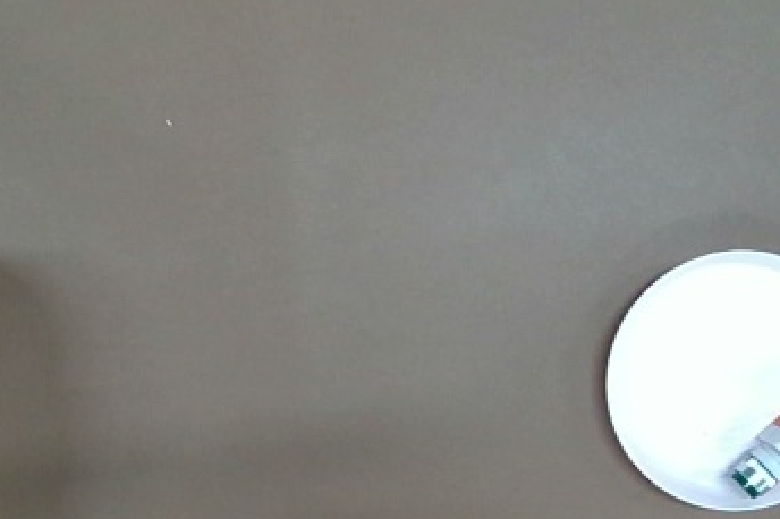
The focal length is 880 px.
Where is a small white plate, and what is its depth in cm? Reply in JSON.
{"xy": [742, 336], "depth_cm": 62.4}
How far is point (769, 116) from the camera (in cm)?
61.2
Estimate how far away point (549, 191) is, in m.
0.62
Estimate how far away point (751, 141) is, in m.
0.61
